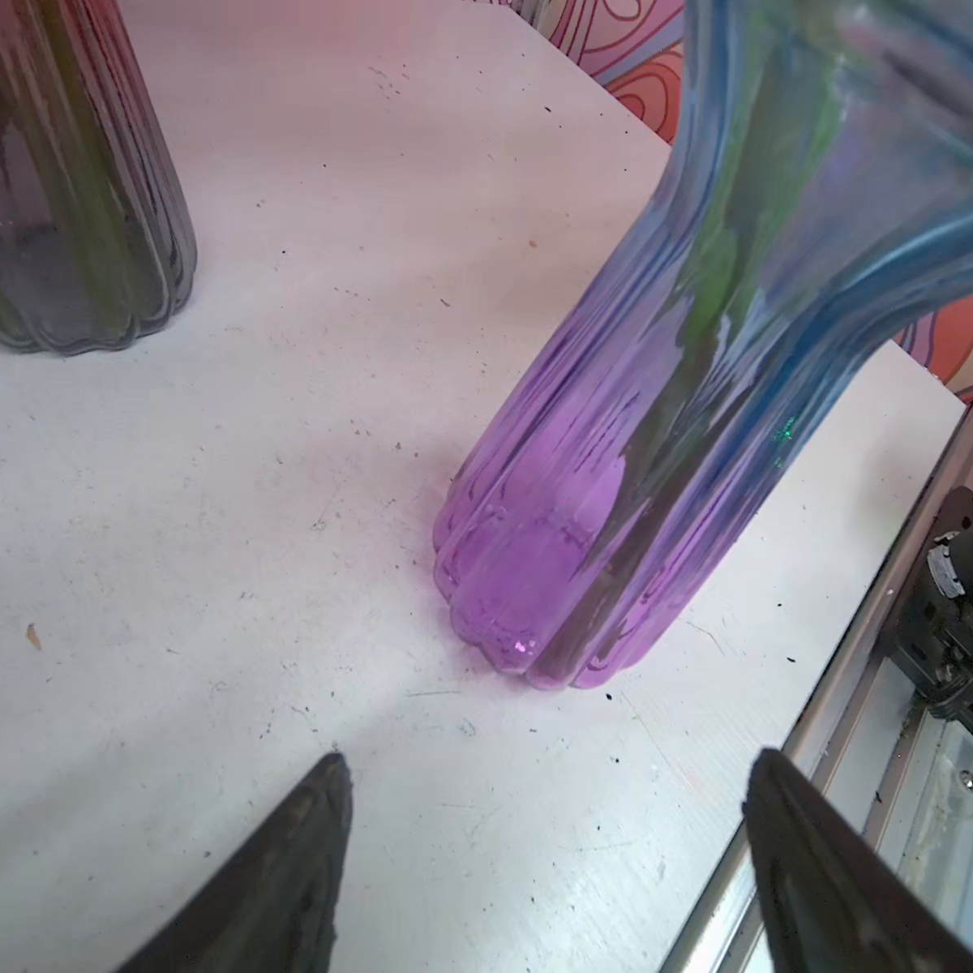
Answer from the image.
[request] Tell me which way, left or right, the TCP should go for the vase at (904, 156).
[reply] right
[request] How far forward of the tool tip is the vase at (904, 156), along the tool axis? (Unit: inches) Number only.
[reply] 1.0
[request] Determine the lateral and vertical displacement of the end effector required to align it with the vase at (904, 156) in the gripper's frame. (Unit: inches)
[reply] right 2.0, up 3.6
